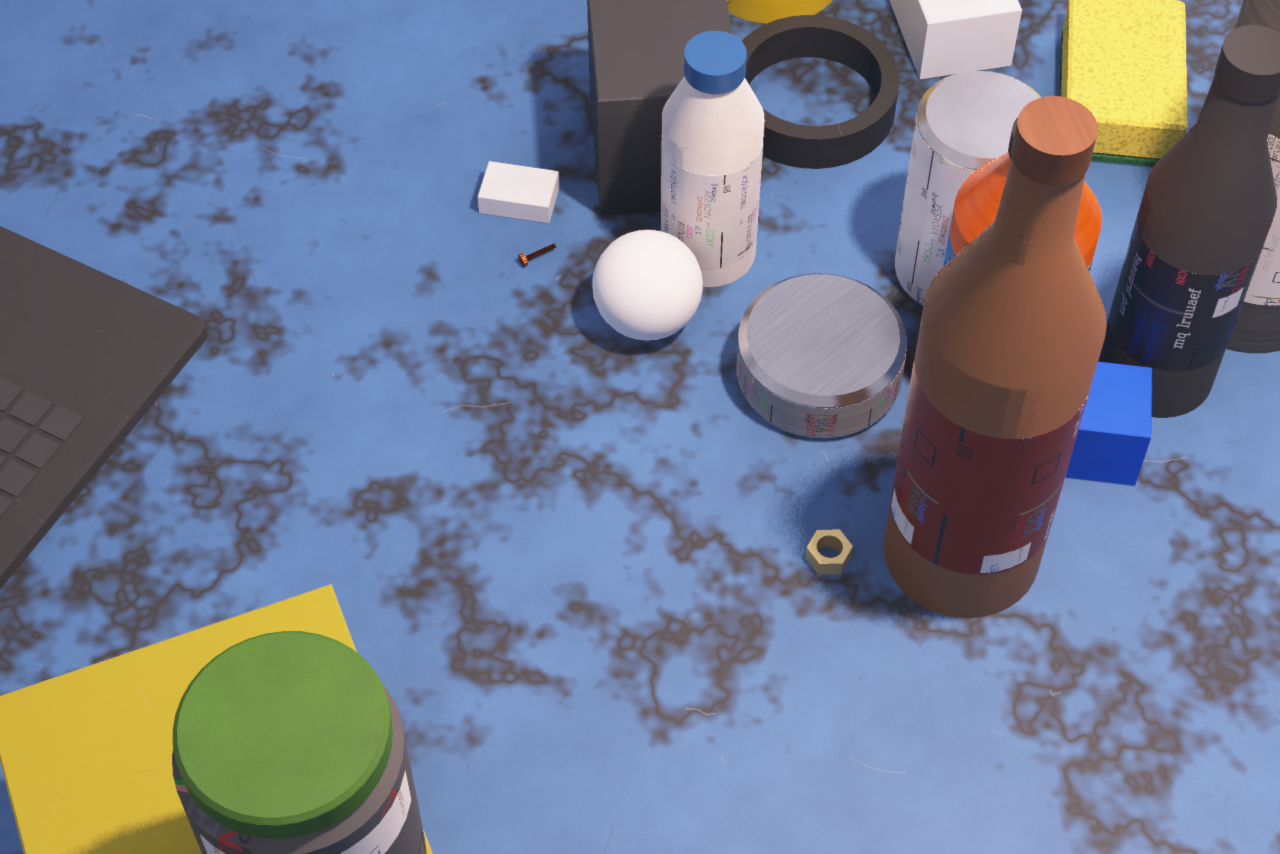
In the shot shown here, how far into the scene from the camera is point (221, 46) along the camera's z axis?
4.121ft

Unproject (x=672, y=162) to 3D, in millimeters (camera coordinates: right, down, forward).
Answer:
(16, -132, 1088)

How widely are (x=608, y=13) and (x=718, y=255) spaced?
0.14 metres

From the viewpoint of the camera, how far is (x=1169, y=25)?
121.7 centimetres

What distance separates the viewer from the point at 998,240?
0.86 meters

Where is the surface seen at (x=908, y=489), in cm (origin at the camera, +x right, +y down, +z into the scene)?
(12.2, 2.8, 98.6)

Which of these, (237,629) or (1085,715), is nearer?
(237,629)

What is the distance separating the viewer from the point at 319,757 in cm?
75.5

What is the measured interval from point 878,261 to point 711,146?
0.468ft

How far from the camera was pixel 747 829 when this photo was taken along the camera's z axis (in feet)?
3.20

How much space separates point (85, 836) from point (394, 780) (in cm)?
17.4

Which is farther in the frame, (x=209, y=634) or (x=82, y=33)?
(x=82, y=33)

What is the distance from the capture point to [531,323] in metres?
1.14

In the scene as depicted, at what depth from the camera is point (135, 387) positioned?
1.10 m

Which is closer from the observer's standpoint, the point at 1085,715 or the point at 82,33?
the point at 1085,715

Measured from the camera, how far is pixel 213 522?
3.506 feet

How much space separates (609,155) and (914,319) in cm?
18.2
